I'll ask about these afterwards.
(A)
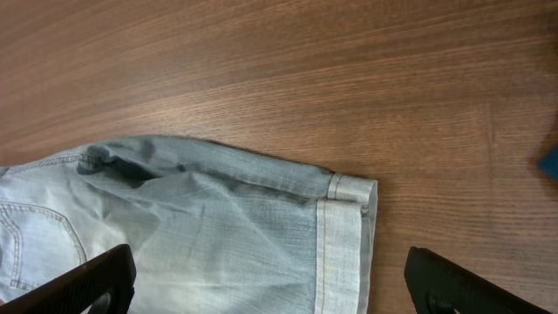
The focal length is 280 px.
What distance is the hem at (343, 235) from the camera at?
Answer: Maybe 21.7 centimetres.
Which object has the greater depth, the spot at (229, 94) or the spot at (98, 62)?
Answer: Looks like the spot at (98, 62).
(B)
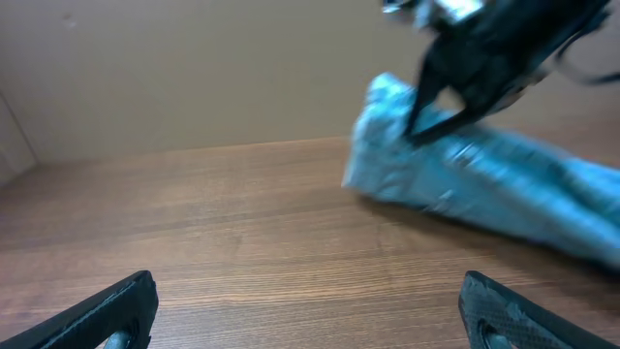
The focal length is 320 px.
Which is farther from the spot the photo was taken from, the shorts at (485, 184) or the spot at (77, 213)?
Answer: the spot at (77, 213)
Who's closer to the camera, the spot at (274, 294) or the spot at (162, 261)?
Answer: The nearer one is the spot at (274, 294).
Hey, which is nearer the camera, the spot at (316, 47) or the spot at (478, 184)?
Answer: The spot at (478, 184) is nearer.
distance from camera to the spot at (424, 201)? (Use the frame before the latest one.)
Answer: 22.4 centimetres or so.
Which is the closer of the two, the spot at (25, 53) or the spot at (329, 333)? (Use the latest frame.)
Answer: The closer one is the spot at (329, 333).
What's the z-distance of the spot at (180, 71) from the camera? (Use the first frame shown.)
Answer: Estimated at 30.6 centimetres.
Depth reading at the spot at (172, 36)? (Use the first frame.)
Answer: About 30.9 centimetres from the camera.
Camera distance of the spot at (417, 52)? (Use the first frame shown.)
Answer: Approximately 22.5 centimetres.
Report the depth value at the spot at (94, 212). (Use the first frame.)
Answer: Its depth is about 31.9 centimetres.
